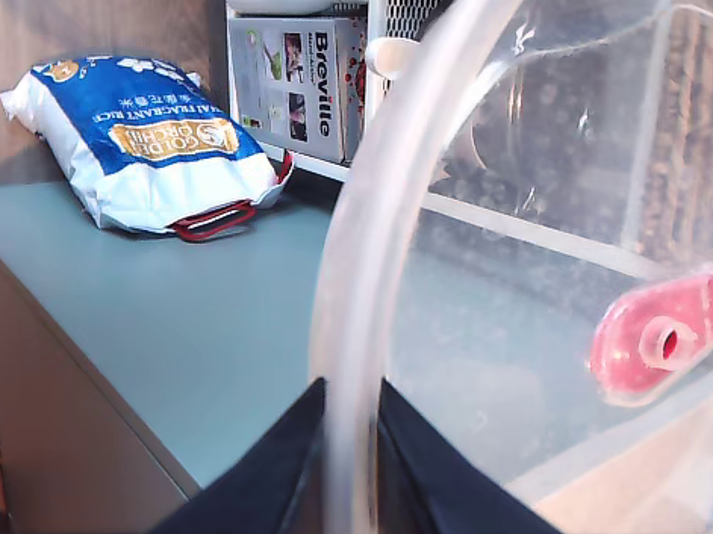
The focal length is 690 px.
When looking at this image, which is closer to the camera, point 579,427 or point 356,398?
point 356,398

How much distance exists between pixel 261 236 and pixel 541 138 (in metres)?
0.66

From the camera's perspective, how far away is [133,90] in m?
0.94

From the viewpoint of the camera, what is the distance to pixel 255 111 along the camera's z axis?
3.279 feet

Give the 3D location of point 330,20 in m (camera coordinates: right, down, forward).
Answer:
(-0.031, -0.296, 0.818)

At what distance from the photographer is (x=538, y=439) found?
7.20 inches

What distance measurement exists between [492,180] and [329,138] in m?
0.71

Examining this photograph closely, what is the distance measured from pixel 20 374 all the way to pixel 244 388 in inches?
17.86

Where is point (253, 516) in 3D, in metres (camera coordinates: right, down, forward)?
(-0.012, 0.030, 0.083)

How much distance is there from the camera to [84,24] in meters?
1.04

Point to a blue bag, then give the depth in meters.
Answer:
(149, 139), 0.881 meters

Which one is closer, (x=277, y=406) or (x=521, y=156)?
(x=521, y=156)

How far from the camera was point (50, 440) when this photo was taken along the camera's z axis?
74.4 cm

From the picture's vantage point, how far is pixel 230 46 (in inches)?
39.89

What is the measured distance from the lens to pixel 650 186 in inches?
7.69

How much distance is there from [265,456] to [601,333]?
0.400ft

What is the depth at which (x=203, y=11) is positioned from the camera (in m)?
1.15

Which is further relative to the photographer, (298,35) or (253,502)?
(298,35)
